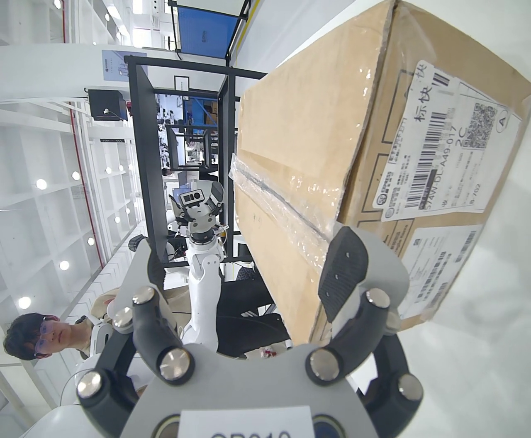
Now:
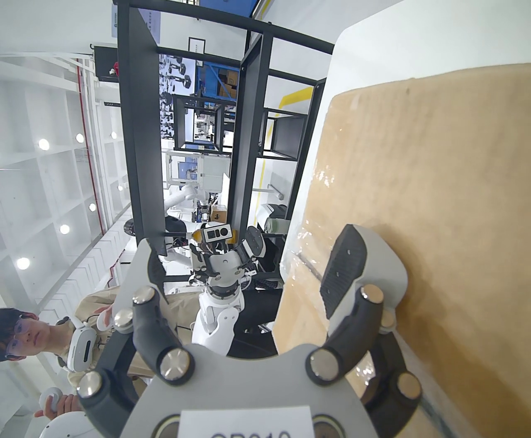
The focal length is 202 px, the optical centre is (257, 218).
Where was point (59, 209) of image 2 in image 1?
[58, 246]
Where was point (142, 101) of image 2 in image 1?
[147, 128]
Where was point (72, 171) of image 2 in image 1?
[70, 208]
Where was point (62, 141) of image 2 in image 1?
[59, 179]
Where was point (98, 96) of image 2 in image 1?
[92, 134]
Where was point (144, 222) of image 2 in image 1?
[153, 217]
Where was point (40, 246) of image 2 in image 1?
[41, 283]
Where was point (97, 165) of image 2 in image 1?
[93, 199]
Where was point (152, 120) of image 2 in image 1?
[153, 142]
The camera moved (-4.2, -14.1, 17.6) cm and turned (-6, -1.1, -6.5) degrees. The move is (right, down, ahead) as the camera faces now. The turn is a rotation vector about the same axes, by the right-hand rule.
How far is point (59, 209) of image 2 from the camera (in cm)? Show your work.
Match in image 1: (58, 246)
Lens distortion: too large to triangulate
Depth ≈ 385.3 cm
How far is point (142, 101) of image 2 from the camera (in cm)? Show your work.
Match in image 1: (147, 128)
Lens distortion: too large to triangulate
Depth ≈ 54.0 cm
